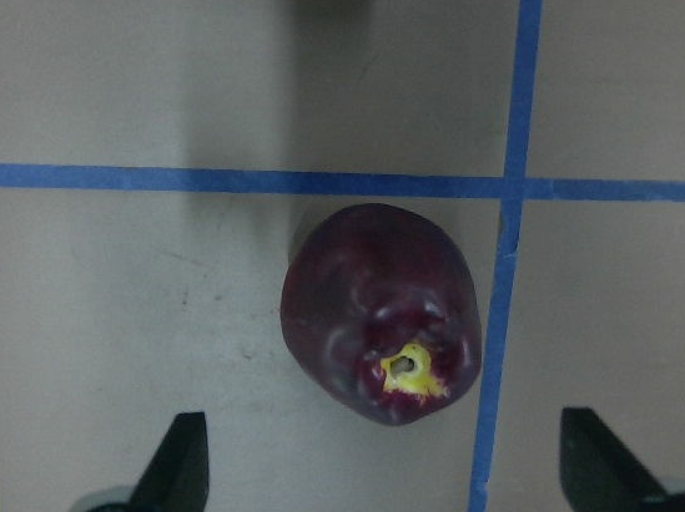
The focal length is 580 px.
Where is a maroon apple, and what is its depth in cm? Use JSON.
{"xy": [379, 315], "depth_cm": 18.9}
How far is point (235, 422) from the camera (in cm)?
27.5
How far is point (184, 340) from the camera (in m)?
0.262
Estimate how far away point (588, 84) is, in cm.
25.4
